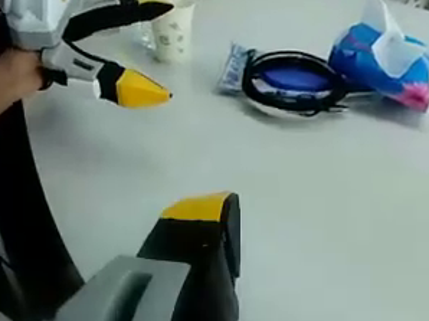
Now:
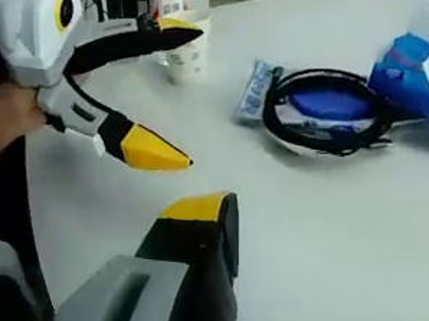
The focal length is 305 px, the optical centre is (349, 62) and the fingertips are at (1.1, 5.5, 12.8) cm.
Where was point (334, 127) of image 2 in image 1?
[300, 95]
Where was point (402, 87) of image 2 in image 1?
[355, 65]
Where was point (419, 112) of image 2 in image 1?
[369, 86]
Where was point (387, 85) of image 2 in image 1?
[343, 64]
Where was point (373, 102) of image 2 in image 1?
[332, 79]
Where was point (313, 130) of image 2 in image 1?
[282, 97]
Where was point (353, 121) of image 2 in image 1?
[315, 92]
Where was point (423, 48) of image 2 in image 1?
[372, 34]
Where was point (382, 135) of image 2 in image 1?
[339, 102]
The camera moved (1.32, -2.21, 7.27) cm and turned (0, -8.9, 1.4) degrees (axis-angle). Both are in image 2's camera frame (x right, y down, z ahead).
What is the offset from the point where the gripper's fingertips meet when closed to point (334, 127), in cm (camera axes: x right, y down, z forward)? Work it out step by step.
Same point in image 1: (300, 95)
Lens distortion: small
With the camera's turn undone = (300, 95) rotated by (0, 8.9, -1.4) degrees = (349, 95)
Shift in y = 95 − 127 = -32 px
Pixels from centre = 95 − 62 = 33 px
Depth = (focal length × move down − pixels from centre × move ahead) / shift = (305 × (-2.21) − 33 × 7.27) / (-32) = (-674.05 − 239.91) / (-32) = -913.96 / (-32) = 28.6 cm
Right of the camera = (x − centre x) × depth / focal length = (334 − 349) × 28.6 / 305 = -1.4 cm
Down from the camera = (y − centre y) × depth / focal length = (127 − 62) × 28.6 / 305 = 6.1 cm
From the fingertips = (right, down, depth) − fingertips = (-1.4, 6.1, 28.6) − (1.1, 5.5, 12.8) = (-2.5, 0.6, 15.8) cm
Is that point where the fingertips would close? no
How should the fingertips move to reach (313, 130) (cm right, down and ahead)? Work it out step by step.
Same point in image 1: (282, 97)
Lens distortion: small
With the camera's turn undone = (282, 97) rotated by (0, 8.9, -1.4) degrees = (331, 97)
Shift in y = 97 − 130 = -33 px
Pixels from centre = 97 − 62 = 35 px
Depth = (focal length × move down − pixels from centre × move ahead) / shift = (305 × (-2.21) − 35 × 7.27) / (-33) = (-674.05 − 254.45) / (-33) = -928.5 / (-33) = 28.1 cm
Right of the camera ≈ -3.4 cm
Down from the camera ≈ 6.4 cm
From the fingertips = (right, down, depth) − fingertips = (-3.4, 6.4, 28.1) − (1.1, 5.5, 12.8) = (-4.5, 0.9, 15.3) cm
Is that point where the fingertips would close? no
